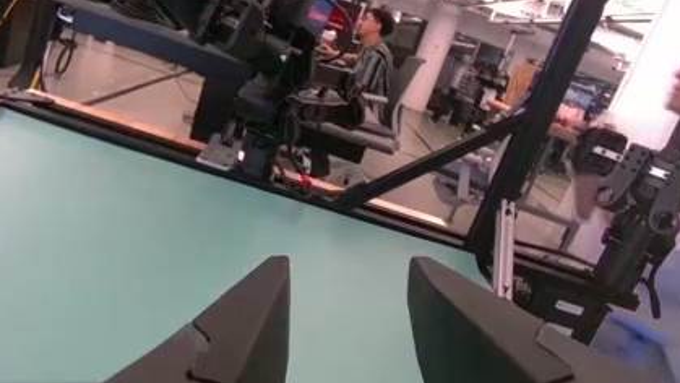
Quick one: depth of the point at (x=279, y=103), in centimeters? About 71.7 centimeters
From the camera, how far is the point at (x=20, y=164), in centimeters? About 56.8 centimeters
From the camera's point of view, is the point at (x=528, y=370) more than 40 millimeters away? Yes
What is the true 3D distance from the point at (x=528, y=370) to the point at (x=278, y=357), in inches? About 1.6 inches
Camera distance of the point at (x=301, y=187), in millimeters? About 802 millimeters
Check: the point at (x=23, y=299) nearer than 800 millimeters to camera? Yes
